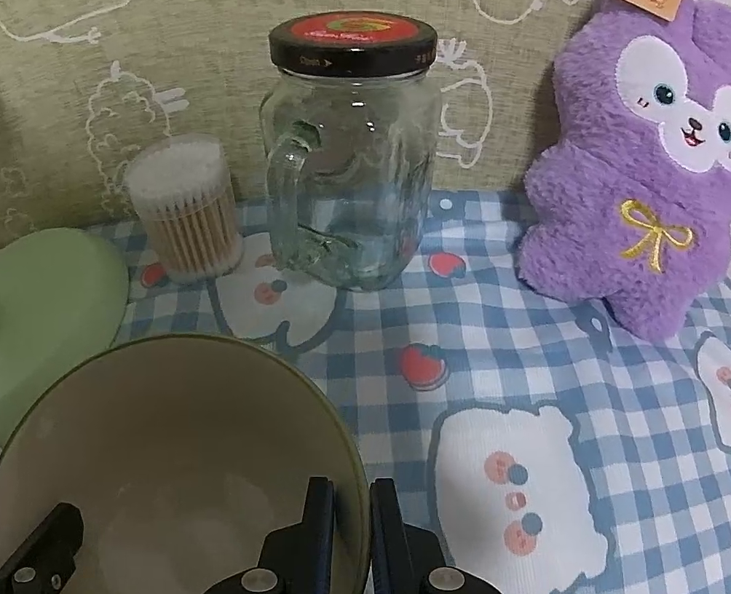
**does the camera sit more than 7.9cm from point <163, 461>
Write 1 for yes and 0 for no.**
1

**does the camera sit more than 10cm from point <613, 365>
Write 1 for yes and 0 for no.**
1

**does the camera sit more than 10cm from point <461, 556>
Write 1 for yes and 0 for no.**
1

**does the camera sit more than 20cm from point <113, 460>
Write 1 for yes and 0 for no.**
0

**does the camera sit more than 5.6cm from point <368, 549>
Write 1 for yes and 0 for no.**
1

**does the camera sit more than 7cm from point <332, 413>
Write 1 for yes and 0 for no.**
1

